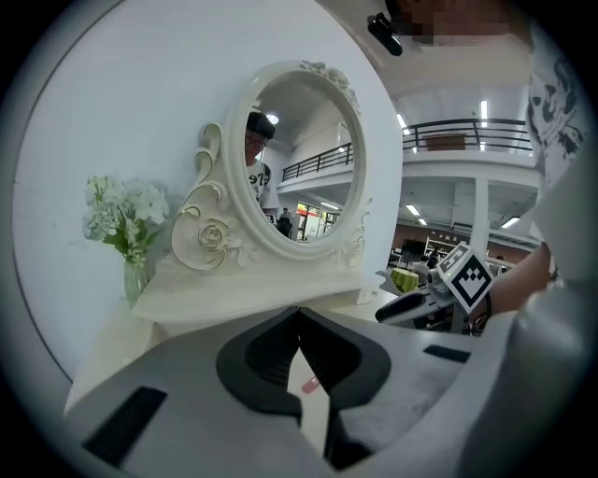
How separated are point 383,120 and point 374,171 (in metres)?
0.412

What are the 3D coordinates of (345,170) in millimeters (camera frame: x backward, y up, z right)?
(-3483, 1861, 1269)

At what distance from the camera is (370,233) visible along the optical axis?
64.0 cm

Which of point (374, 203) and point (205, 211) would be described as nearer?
point (205, 211)

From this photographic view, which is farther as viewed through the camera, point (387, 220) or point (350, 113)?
point (387, 220)

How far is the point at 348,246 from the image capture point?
535 millimetres

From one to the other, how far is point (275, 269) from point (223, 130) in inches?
13.64

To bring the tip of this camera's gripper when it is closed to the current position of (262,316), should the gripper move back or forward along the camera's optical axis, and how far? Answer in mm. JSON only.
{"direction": "back", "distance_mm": 23}

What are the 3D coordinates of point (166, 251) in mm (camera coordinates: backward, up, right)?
(-220, -25, -261)

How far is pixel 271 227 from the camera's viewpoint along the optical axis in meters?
0.330

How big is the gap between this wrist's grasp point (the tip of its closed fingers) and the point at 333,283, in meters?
0.313

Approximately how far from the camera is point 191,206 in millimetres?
233

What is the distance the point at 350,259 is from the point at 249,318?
533mm

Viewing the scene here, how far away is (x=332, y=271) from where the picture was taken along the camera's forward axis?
50.8 centimetres

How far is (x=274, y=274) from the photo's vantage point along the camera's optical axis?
36.8 cm

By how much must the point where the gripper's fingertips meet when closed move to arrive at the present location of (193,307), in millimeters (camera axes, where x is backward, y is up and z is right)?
(-65, -52, -167)

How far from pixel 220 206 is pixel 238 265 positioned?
13.9 centimetres

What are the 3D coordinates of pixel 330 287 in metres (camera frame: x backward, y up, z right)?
(-0.363, -0.129, 0.086)

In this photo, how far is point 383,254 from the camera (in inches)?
34.31

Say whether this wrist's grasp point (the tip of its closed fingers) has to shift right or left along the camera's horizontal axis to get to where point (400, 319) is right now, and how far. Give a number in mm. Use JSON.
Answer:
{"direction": "right", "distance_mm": 147}

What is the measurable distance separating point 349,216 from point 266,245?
13.40 inches

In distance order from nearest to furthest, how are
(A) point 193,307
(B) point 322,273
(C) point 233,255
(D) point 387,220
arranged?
(A) point 193,307 < (C) point 233,255 < (B) point 322,273 < (D) point 387,220

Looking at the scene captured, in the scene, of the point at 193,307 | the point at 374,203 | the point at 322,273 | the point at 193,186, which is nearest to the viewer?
the point at 193,307

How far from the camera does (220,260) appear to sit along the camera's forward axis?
0.283 meters

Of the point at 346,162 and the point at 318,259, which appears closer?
the point at 318,259

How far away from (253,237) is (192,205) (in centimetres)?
14.7

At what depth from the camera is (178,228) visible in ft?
0.739
